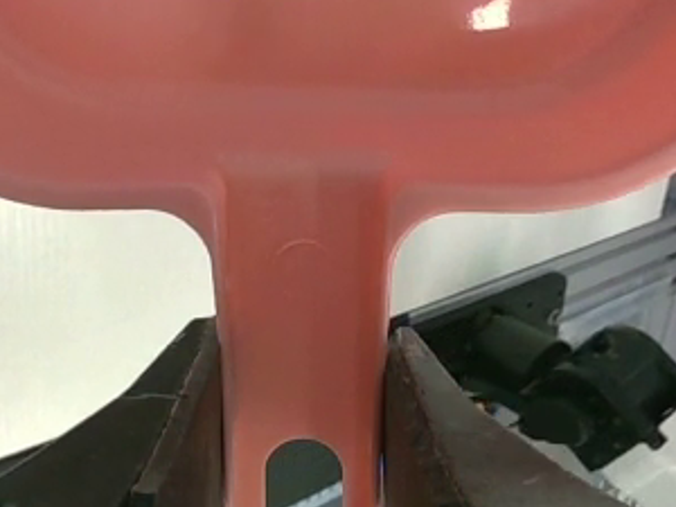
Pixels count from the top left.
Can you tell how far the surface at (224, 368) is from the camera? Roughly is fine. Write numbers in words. one hundred twenty-nine millimetres
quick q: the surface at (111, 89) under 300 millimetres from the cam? yes
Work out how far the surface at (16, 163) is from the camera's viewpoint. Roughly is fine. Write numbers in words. one hundred twenty-one millimetres
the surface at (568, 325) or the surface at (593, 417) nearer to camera the surface at (593, 417)
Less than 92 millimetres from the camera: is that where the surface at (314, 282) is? no
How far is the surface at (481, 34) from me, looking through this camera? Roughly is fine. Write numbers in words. one hundred thirty-seven millimetres
